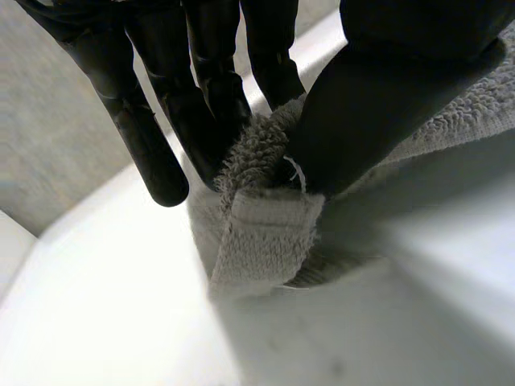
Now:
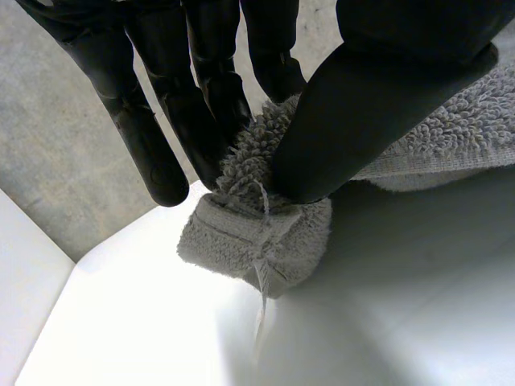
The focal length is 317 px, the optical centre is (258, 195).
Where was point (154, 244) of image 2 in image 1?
[115, 205]
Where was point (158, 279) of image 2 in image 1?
[117, 234]
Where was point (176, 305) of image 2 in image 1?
[133, 254]
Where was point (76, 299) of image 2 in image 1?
[37, 269]
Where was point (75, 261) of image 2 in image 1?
[37, 236]
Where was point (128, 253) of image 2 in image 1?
[90, 218]
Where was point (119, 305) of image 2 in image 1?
[78, 265]
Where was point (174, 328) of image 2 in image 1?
[129, 275]
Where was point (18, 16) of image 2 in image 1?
out of view
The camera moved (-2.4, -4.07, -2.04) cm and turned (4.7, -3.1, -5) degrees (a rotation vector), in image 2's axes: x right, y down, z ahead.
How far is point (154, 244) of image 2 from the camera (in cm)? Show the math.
In image 1: (115, 205)
Lens distortion: small
Corrected for the turn = (115, 205) rotated by (-4.7, 3.1, 5) degrees = (133, 219)
Parallax in y = 219 - 244 = -25 px
Pixels from centre = 219 - 195 = 24 px
Depth = (focal length * move down - pixels from centre * move ahead) / parallax = (317 * (-4.07) - 24 * (-2.04)) / (-25) = (-1290.19 - (-48.96)) / (-25) = -1241.23 / (-25) = 49.6 cm
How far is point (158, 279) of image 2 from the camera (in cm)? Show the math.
In image 1: (117, 234)
Lens distortion: small
Corrected for the turn = (117, 234) rotated by (-4.7, 3.1, 5) degrees = (132, 248)
Parallax in y = 248 - 279 = -31 px
Pixels from centre = 248 - 195 = 53 px
Depth = (focal length * move down - pixels from centre * move ahead) / parallax = (317 * (-4.07) - 53 * (-2.04)) / (-31) = (-1290.19 - (-108.12)) / (-31) = -1182.07 / (-31) = 38.1 cm
